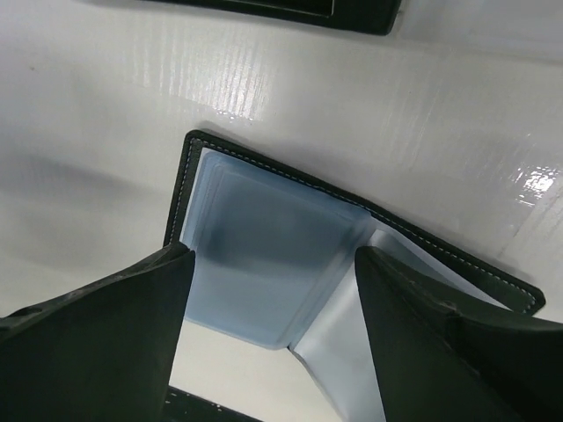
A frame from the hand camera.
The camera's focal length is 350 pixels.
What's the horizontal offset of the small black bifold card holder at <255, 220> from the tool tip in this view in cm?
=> Left: 0.8 centimetres.
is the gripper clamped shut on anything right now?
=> no, its two fingers are spread apart and don't appear to be clamped on anything.
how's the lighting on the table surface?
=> dim, with some glare
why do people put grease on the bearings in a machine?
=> grease cuts friction and wear so the parts turn smoothly and last longer.
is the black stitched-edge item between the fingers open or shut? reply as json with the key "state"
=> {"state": "open"}
